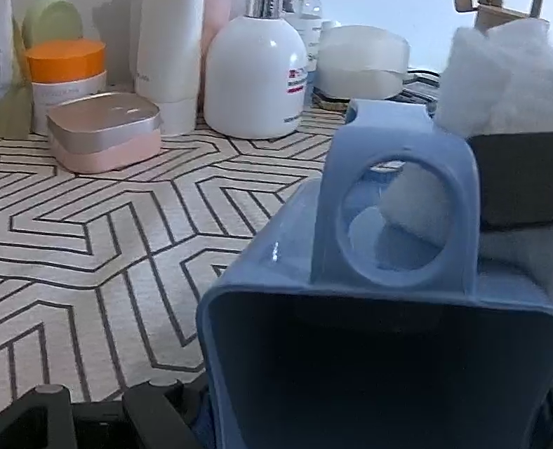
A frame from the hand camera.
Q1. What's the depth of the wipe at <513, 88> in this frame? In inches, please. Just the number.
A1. 3.8

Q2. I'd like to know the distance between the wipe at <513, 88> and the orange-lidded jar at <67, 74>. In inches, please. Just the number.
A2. 12.5

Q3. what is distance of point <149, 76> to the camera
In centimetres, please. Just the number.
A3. 34.5

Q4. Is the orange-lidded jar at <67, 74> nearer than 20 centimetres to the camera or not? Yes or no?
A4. No.

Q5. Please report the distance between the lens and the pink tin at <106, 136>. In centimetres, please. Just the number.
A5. 30.1

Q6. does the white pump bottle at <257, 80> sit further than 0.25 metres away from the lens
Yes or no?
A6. Yes.

